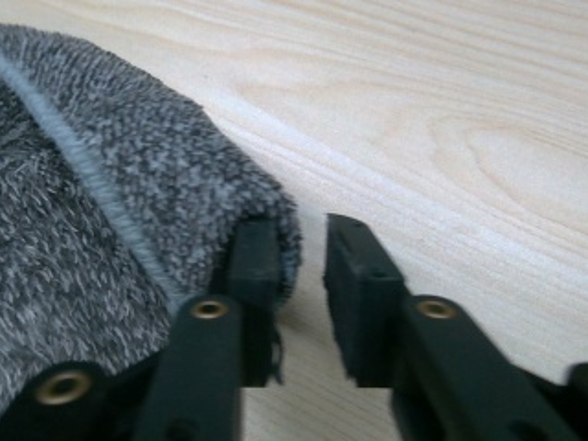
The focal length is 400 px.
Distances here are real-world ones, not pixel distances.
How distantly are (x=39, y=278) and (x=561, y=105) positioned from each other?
0.19 m

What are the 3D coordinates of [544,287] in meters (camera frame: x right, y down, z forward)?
(0.078, 0.021, 0.129)

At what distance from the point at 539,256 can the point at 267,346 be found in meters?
0.10

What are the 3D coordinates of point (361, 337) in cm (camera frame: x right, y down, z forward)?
(1.3, 2.3, 7.9)

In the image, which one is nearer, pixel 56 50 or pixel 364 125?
pixel 56 50

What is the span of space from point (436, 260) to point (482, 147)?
1.87 inches

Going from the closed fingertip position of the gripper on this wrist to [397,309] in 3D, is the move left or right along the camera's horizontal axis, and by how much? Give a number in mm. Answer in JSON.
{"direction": "right", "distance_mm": 19}

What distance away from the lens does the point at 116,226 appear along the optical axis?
9.7 centimetres

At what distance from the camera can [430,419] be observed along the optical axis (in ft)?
0.22

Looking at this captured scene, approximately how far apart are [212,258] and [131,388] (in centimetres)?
3.6

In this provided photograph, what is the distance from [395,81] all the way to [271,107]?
0.167ft

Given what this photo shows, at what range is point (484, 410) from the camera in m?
0.05

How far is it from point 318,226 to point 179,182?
0.189 ft

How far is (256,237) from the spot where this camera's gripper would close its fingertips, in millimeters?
28

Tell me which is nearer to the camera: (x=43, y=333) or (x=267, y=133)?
(x=43, y=333)

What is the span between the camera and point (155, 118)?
105 mm

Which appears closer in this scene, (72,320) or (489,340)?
(489,340)

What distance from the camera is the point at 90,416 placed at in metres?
0.05

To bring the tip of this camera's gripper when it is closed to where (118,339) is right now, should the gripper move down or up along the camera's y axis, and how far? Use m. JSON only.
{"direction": "down", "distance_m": 0.024}

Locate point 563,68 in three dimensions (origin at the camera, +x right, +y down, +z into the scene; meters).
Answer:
(0.105, -0.059, 0.163)

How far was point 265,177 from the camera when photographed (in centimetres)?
9.7

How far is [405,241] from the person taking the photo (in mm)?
136

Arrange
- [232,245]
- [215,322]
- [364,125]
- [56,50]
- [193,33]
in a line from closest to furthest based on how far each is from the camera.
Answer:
[215,322]
[232,245]
[56,50]
[364,125]
[193,33]

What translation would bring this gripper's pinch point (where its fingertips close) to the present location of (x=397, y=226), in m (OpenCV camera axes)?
(0.034, -0.004, 0.025)

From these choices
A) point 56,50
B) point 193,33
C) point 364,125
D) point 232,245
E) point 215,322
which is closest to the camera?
point 215,322

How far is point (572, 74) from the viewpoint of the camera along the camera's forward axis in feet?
0.53

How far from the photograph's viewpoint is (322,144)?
0.496 ft
